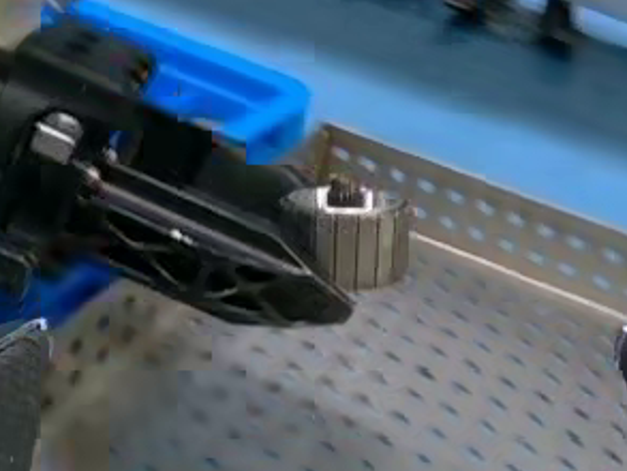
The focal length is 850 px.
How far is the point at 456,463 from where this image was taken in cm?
29.0

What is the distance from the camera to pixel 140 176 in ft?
0.704

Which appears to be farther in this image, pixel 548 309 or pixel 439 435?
pixel 548 309

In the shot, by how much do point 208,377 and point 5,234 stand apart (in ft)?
0.361

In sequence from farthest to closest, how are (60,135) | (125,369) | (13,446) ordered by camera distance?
(125,369) → (60,135) → (13,446)

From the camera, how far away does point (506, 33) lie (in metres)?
0.667

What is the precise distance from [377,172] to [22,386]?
33.2cm

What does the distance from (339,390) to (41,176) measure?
0.487 ft

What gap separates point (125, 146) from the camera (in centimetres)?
21.9

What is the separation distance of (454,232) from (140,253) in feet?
0.711

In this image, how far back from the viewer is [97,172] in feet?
0.685

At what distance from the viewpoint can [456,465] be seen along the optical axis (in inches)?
11.41

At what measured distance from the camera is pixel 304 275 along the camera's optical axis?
0.710ft

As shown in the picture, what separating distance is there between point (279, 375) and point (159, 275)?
0.347 ft

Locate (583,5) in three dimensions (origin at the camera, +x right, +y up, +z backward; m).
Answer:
(0.210, 0.179, -0.684)

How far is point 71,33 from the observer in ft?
0.748

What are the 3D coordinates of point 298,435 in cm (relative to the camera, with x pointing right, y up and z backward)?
(-0.5, -6.9, -28.7)

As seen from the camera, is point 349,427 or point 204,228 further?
point 349,427

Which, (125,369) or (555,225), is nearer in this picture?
(125,369)

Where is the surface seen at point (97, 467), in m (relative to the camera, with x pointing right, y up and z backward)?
(-0.068, -0.073, -0.256)

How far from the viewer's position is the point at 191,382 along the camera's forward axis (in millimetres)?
297

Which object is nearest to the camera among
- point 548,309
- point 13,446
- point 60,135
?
point 13,446
